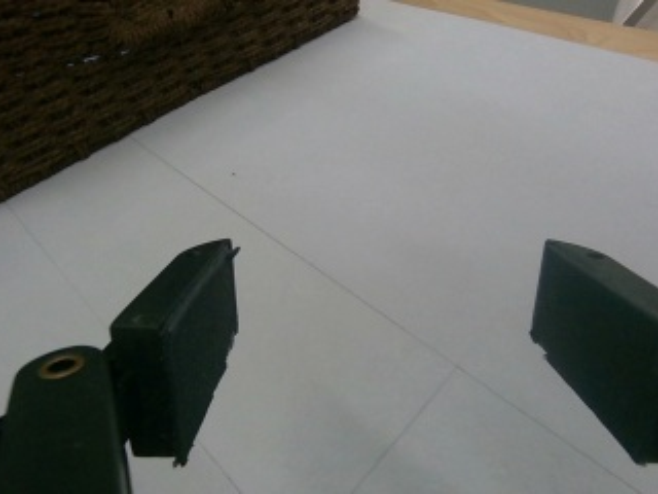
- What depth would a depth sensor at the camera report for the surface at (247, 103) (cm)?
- 34.7cm, roughly.
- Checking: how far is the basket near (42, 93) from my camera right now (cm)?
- Maybe 28.7cm.
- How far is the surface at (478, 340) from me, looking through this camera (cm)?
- Close to 19.3cm.
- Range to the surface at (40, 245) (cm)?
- Maybe 26.8cm.
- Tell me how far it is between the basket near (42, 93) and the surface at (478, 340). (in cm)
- 29.8cm
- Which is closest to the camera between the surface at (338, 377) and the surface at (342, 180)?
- Should be the surface at (338, 377).
